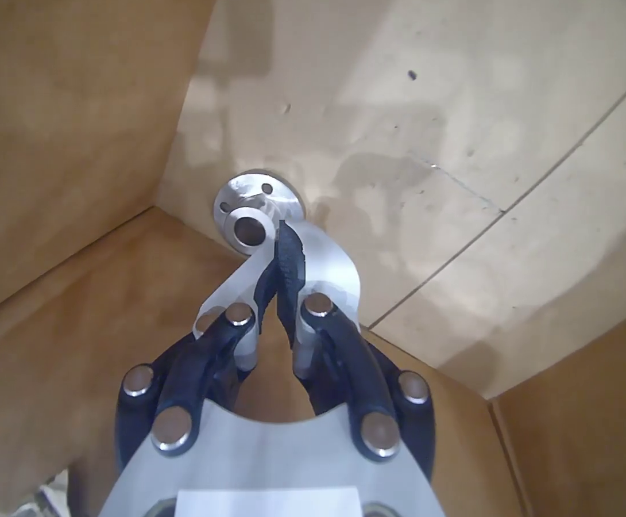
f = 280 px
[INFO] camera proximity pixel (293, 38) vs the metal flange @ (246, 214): pixel (293, 38)
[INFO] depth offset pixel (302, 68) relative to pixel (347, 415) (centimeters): 5.8
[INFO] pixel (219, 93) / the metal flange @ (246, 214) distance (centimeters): 6.5
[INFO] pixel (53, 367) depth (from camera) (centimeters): 8.9
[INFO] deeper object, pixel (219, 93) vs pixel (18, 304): pixel (219, 93)
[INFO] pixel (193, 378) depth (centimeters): 6.6
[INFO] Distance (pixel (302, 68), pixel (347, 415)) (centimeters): 13.7
